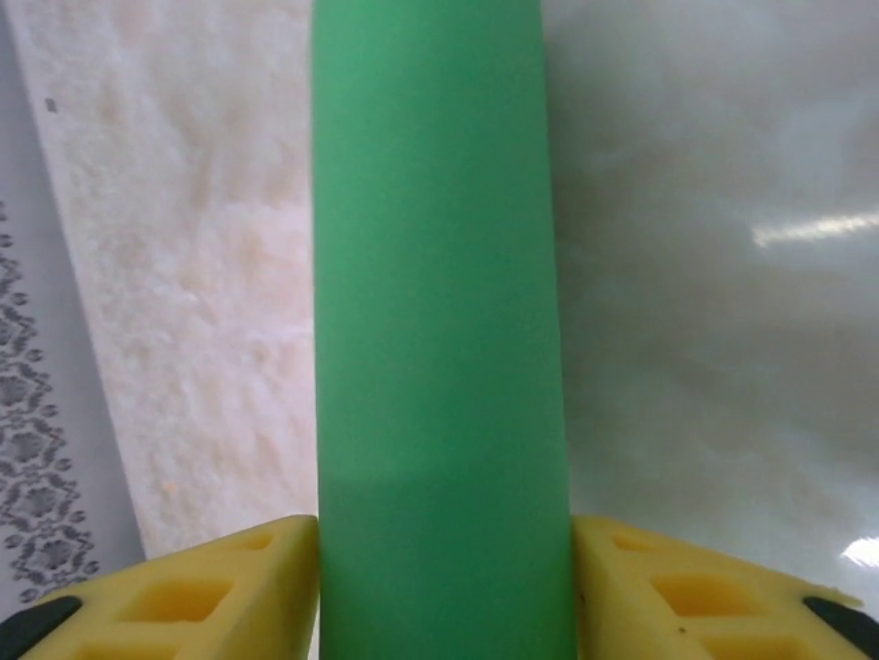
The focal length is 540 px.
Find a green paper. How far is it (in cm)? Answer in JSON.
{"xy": [444, 468], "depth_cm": 7.3}
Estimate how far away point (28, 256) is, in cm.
52.9
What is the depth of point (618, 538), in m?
0.080
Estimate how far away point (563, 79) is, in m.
0.128
